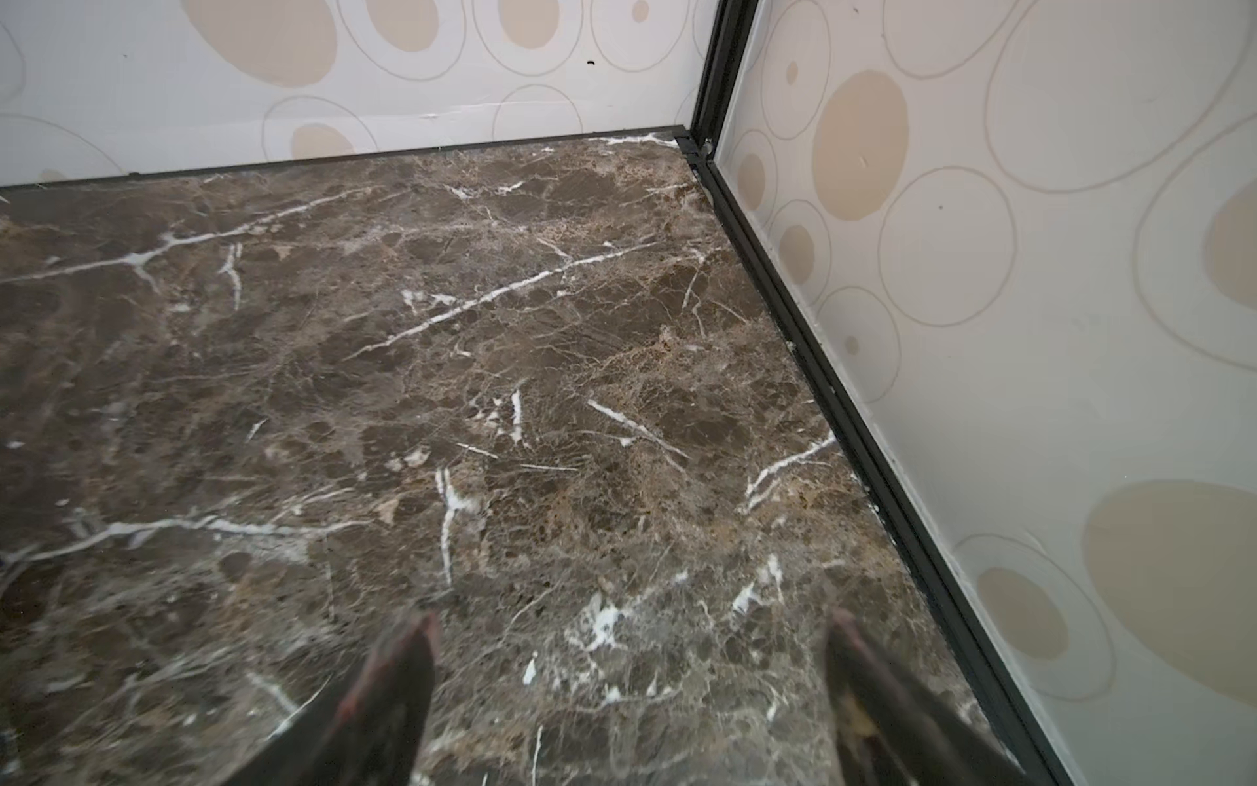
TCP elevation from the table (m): 0.188
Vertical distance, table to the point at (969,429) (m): 0.030
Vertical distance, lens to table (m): 0.295
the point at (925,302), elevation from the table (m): 0.061
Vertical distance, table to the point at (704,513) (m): 0.000
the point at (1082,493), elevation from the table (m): 0.066
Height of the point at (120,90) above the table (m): 0.045
